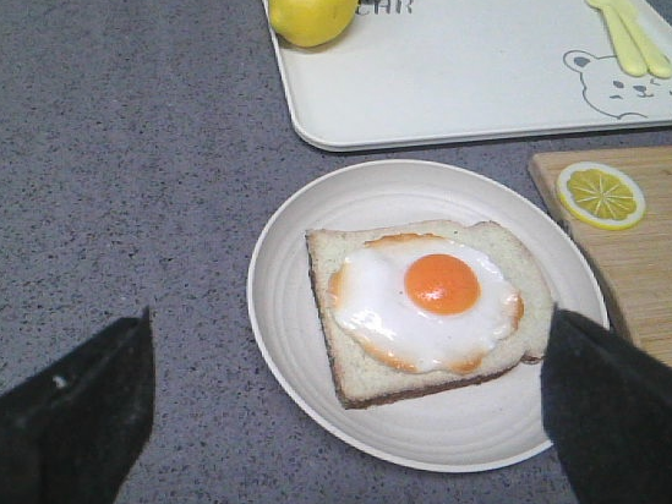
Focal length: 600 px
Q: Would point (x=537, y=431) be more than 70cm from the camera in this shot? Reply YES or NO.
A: NO
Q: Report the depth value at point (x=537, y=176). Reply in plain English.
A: Roughly 42.0cm from the viewpoint.
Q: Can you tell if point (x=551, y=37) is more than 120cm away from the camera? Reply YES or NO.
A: NO
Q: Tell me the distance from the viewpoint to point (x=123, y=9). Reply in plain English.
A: Roughly 51.3cm.
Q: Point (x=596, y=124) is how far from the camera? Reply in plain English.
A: Depth: 46.1cm.
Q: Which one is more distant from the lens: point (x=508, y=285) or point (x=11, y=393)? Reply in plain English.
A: point (x=508, y=285)
